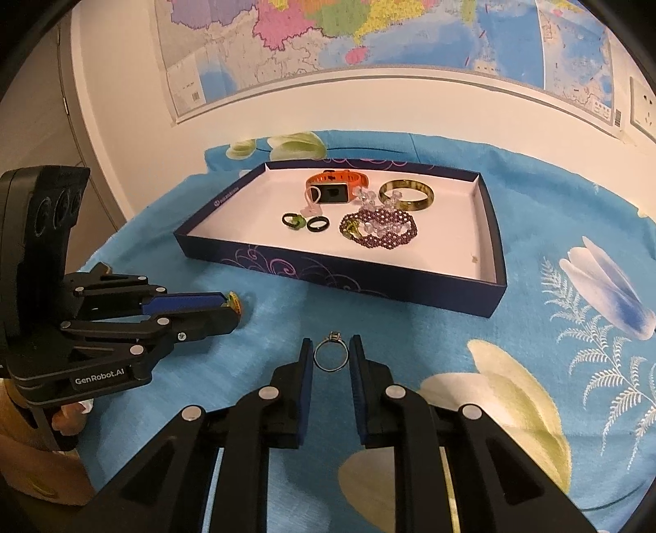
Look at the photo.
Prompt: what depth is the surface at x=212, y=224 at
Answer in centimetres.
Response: 26.7 cm.

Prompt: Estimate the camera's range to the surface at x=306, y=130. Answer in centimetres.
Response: 38.9 cm.

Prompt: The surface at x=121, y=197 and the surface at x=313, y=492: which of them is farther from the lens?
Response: The surface at x=121, y=197.

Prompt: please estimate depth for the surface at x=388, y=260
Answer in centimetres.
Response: 19.7 cm.

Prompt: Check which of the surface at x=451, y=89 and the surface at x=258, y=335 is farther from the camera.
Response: The surface at x=451, y=89.

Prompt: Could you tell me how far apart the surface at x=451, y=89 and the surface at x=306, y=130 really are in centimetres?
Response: 25.7 cm.

